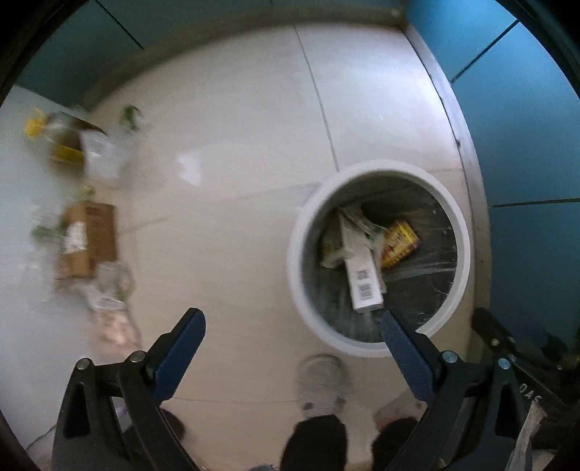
Query: What depth does the camera see the round white trash bin at x=295, y=261 at in inches?
Result: 10.2 in.
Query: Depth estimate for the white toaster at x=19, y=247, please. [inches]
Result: Can't see any white toaster.
